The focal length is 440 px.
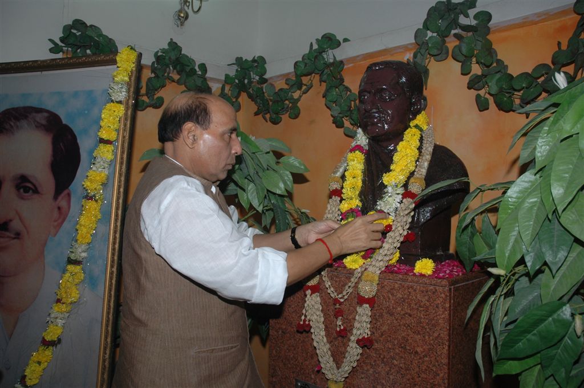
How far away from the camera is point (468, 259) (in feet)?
5.86

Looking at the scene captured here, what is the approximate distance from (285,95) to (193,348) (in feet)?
7.68

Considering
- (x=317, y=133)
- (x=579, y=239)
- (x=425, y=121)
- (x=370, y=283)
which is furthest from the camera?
(x=317, y=133)

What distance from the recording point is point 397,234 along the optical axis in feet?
6.47

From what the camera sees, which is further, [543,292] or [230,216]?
[230,216]

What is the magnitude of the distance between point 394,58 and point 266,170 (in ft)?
4.04

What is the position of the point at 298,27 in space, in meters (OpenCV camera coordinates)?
(0.05, -1.34, 3.54)

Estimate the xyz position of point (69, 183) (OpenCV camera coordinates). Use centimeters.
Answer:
(-118, -6, 235)

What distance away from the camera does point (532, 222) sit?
4.33ft

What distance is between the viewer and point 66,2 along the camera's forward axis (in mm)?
2916

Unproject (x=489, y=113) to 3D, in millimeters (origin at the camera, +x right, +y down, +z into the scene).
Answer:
(1117, -456, 2506)

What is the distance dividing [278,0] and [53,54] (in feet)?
5.93

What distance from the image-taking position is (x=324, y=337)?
6.82 feet

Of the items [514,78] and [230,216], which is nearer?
[230,216]

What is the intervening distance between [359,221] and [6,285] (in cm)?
184

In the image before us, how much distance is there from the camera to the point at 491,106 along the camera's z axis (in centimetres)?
250

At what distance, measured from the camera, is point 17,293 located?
7.49 feet

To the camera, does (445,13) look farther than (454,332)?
Yes

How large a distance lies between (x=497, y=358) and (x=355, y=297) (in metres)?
0.72

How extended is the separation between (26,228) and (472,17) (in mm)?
2677

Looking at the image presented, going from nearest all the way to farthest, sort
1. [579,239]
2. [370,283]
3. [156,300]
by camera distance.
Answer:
[579,239] < [156,300] < [370,283]

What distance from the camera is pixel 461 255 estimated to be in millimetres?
1794

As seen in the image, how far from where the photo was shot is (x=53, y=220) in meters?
2.33
